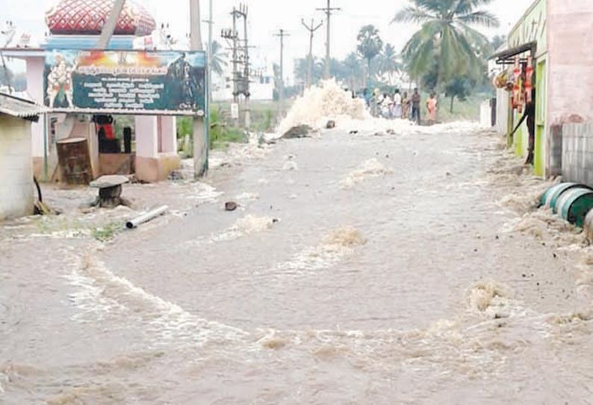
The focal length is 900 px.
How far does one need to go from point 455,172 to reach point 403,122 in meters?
18.4

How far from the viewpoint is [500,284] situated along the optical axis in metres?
8.96

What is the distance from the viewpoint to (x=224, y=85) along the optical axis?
7838 cm

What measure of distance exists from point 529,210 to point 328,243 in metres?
3.48

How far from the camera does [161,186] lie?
19.2 meters

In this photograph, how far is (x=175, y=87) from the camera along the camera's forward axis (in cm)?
1884

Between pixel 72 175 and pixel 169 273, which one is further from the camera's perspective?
pixel 72 175

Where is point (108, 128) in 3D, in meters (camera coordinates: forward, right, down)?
(20.62, -4.33, -1.71)

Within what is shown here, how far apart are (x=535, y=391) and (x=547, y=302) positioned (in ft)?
8.21

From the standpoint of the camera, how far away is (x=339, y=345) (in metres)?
7.10

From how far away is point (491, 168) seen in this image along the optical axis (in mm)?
19078

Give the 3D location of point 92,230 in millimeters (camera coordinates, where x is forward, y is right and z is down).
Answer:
(13156, -2991, 412)

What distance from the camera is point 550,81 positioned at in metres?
15.0

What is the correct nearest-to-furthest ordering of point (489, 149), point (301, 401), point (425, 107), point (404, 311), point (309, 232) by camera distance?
point (301, 401), point (404, 311), point (309, 232), point (489, 149), point (425, 107)

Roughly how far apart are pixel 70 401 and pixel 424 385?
2.38 meters

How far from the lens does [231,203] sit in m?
15.1

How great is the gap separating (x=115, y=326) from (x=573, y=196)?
22.1ft

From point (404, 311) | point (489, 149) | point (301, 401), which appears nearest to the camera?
point (301, 401)

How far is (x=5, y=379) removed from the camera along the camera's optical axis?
6395 mm

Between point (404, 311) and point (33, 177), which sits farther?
point (33, 177)

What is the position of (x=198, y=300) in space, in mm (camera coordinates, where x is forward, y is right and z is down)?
(8922, -979, 971)

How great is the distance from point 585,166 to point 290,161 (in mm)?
10438

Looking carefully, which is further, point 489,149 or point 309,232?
point 489,149
